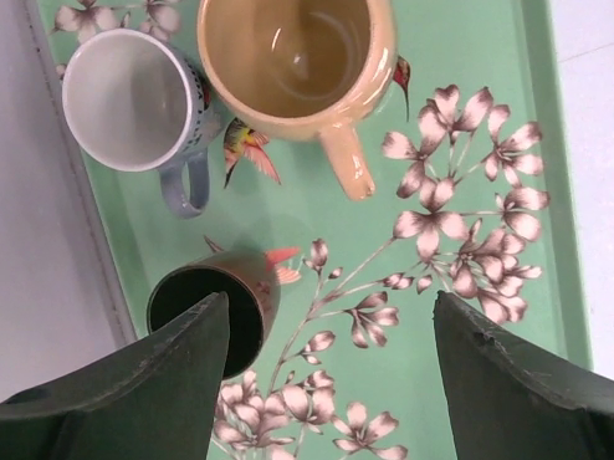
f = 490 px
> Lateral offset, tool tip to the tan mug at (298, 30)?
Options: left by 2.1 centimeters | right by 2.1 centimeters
left by 2.1 centimeters
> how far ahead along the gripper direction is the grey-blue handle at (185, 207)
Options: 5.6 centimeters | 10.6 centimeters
10.6 centimeters
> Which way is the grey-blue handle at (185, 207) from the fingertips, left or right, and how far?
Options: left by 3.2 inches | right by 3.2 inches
left by 3.2 inches
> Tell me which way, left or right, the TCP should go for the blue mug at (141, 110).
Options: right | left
left
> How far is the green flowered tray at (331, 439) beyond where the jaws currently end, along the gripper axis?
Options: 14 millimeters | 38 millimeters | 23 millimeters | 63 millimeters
38 millimeters
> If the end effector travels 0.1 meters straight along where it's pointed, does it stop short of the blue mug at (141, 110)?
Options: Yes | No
Yes
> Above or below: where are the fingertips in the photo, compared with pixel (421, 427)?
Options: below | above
above
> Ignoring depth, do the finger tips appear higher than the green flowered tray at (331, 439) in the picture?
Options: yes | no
yes
